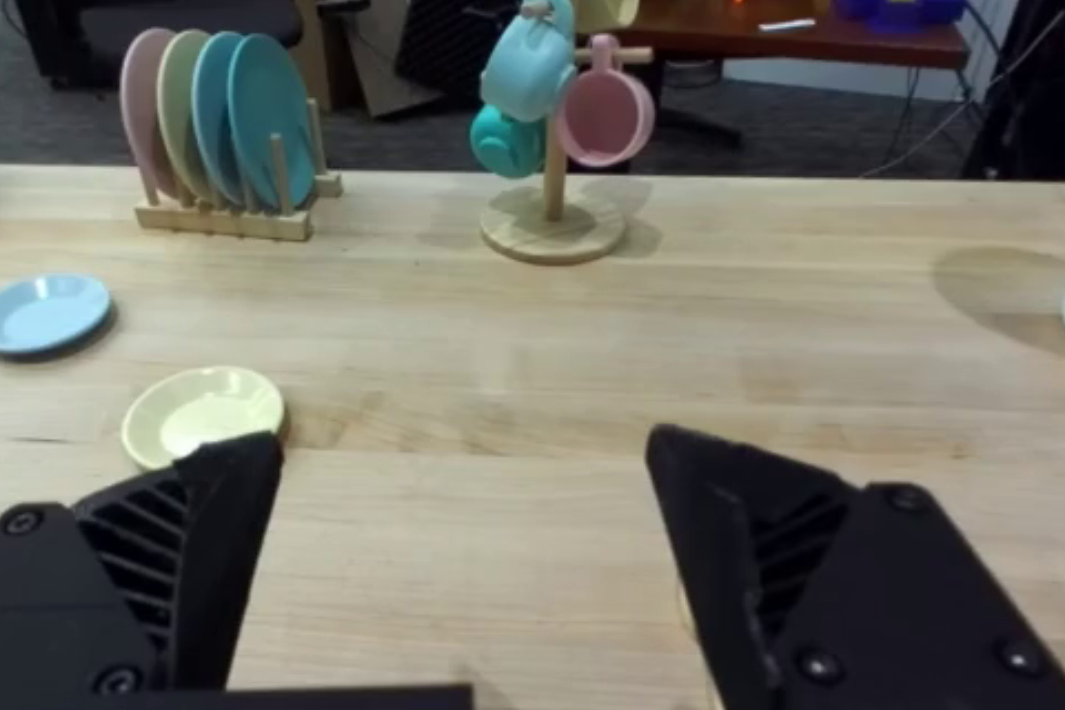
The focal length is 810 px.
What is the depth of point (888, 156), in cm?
249.4
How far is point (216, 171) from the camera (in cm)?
52.6
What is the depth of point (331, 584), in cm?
34.2
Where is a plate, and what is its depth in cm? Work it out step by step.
Location: (214, 404)
Edge pixels: (122, 434), (275, 388)
Size in the image = √((275 − 122)² + (434 − 388)²) = 160 px
Real size ≈ 7.7 cm
Depth = focal length × real size ÷ size in the image = 810 × 7.7 ÷ 160 = 39.0 cm
